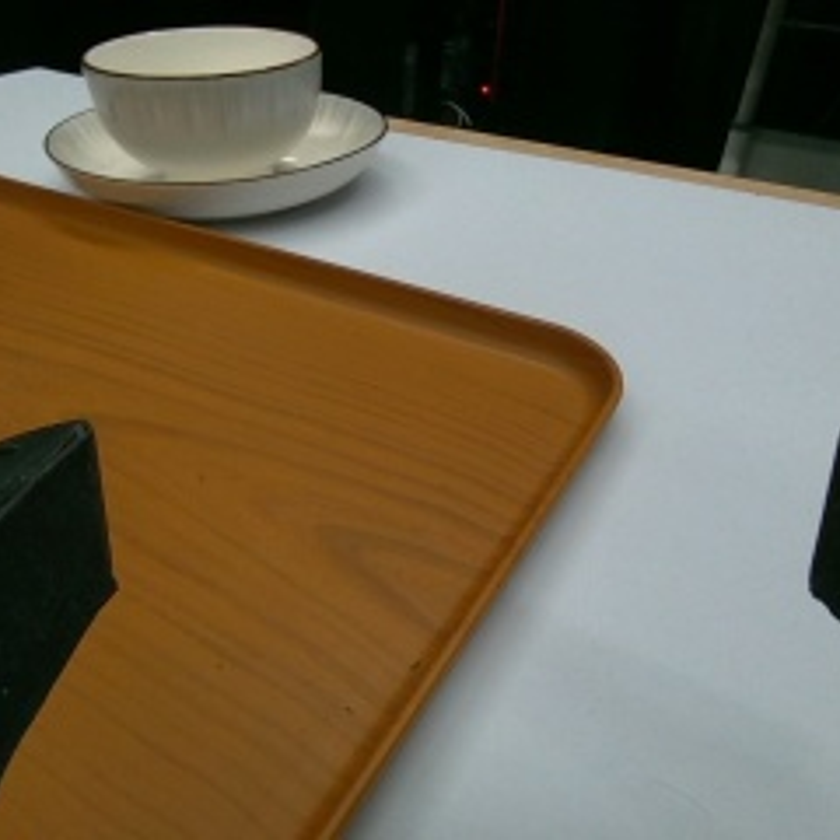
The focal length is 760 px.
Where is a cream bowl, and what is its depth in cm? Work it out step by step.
Pixel: (204, 92)
Endpoints: (96, 103), (316, 103)
Size in pixels = 316 - 96 = 220 px
Real size: about 10.0 cm
Depth = focal length * real size / size in pixels = 760 * 10.0 / 220 = 34.5 cm
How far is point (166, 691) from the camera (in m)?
0.161
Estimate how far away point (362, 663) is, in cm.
16.7
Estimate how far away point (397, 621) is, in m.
0.176
